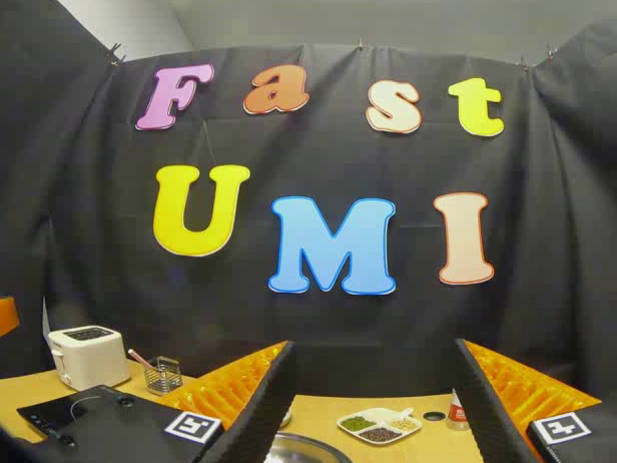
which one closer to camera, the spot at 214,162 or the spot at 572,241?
the spot at 572,241
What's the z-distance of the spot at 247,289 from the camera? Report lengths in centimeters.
92.3 centimetres
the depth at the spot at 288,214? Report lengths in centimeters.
94.0 centimetres
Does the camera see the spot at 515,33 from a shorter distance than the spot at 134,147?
no
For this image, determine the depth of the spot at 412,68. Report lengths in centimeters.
101.9 centimetres
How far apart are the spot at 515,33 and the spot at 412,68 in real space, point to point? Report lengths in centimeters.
181.3 centimetres
